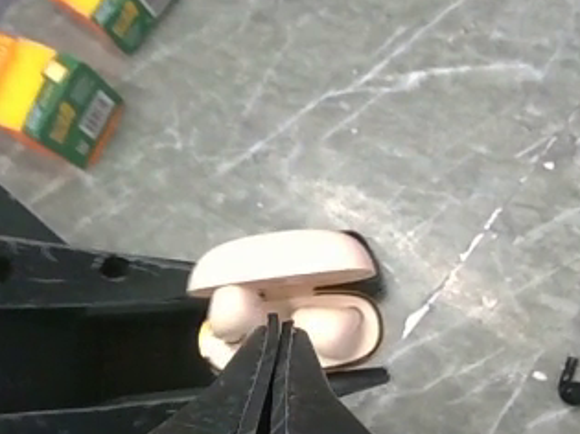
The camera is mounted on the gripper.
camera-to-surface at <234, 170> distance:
22.4 inches
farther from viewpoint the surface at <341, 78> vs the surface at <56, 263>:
the surface at <341, 78>
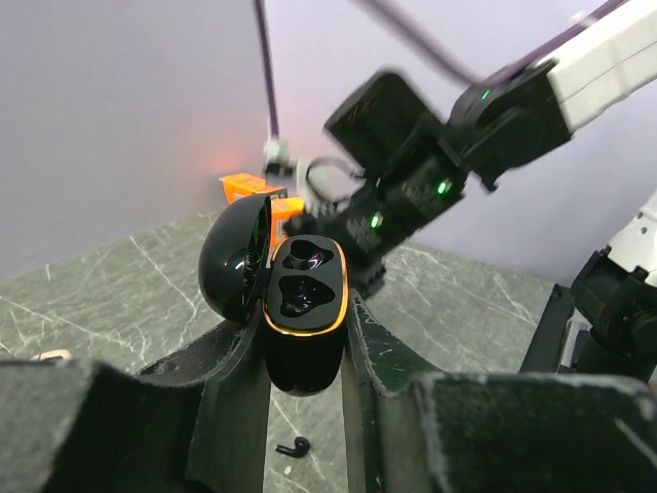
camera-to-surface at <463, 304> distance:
23.3 inches
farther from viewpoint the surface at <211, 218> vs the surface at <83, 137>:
the surface at <211, 218>
